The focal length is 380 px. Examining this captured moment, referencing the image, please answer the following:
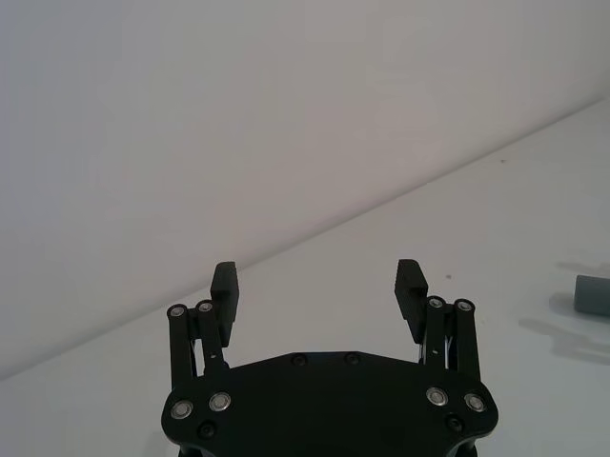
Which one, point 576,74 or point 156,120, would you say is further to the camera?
point 576,74

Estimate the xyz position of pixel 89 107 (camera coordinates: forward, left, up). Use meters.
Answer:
(0.305, 0.176, 0.101)

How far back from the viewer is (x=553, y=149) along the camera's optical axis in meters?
0.55

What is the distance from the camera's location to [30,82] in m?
0.28

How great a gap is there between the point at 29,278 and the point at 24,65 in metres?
0.18

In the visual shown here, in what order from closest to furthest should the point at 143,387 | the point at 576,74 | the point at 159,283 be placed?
1. the point at 143,387
2. the point at 159,283
3. the point at 576,74

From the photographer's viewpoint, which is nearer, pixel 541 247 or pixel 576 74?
pixel 541 247

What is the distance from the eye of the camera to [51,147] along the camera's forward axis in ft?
0.99

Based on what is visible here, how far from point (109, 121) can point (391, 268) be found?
0.28m

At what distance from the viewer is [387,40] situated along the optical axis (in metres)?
0.43

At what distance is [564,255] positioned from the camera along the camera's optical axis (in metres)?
0.35

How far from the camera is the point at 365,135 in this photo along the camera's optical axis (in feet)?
1.53

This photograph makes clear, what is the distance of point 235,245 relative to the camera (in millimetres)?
429

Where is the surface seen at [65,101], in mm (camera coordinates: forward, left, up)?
(294, 189, 102)

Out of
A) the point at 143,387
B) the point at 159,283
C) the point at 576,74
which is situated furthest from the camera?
the point at 576,74

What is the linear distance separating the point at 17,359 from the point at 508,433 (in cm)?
40.7

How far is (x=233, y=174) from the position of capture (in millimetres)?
395

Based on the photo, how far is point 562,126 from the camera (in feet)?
2.08

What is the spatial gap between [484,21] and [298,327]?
46.7 cm

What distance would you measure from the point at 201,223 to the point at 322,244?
131 millimetres

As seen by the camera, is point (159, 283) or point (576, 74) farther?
point (576, 74)

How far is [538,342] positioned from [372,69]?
1.076 feet

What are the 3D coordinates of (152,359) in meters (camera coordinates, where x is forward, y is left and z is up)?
(0.314, 0.128, -0.109)
